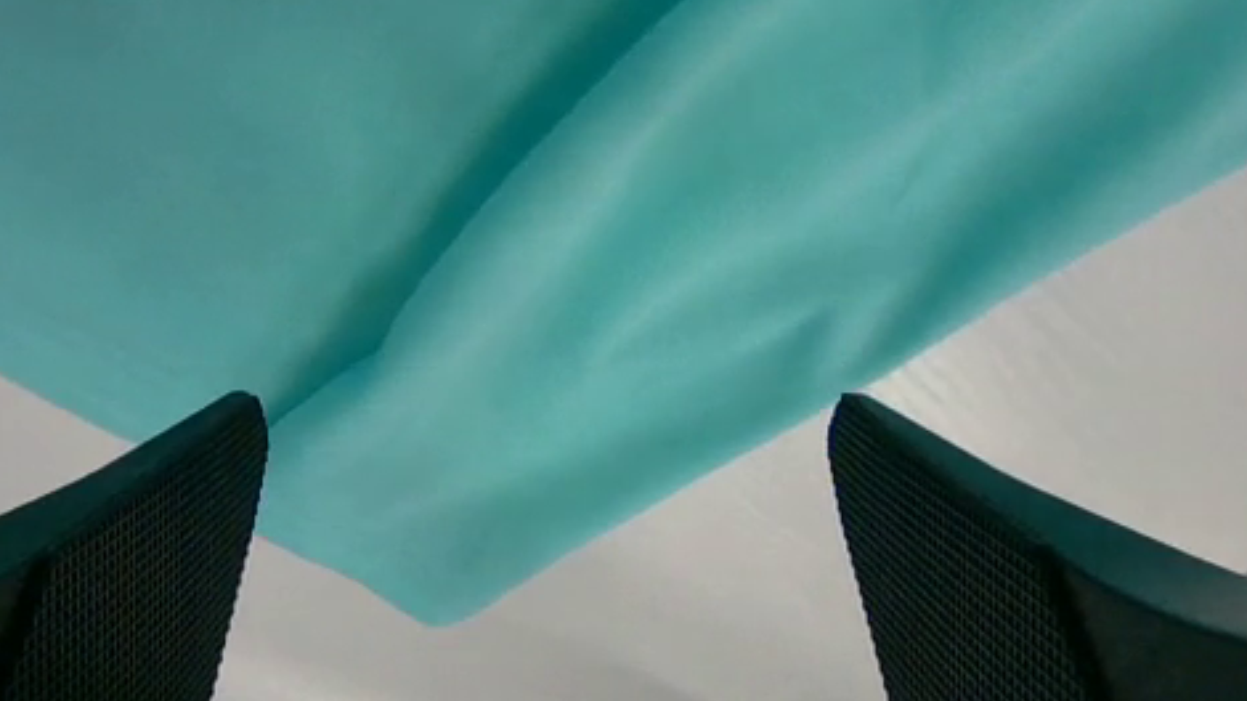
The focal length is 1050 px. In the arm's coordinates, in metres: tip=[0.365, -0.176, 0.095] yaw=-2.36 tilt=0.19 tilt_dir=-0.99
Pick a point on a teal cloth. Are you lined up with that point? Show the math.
Teal cloth: pixel (526, 62)
Spot straight below the gripper: (531, 125)
Offset right in the picture ≈ -0.001 m
Offset up in the picture ≈ 0.015 m
Picture right, in the arm's axes = (cos(yaw), sin(yaw)) = (cos(-2.36), sin(-2.36)) = (-0.710, -0.704)
Picture up, in the arm's axes = (-sin(yaw), cos(yaw)) = (0.704, -0.710)
Move = offset right × picture right + offset up × picture up = -0.001 × (-0.710, -0.704) + 0.015 × (0.704, -0.710) = (0.011, -0.010) m
Target = tip + move = (0.365, -0.176) + (0.011, -0.010) = (0.376, -0.186) m
Distance to move = √(0.011² + (-0.010)²) = 0.015 m
Lined up (within 0.02 m)? 0.015 < 0.02, so yes
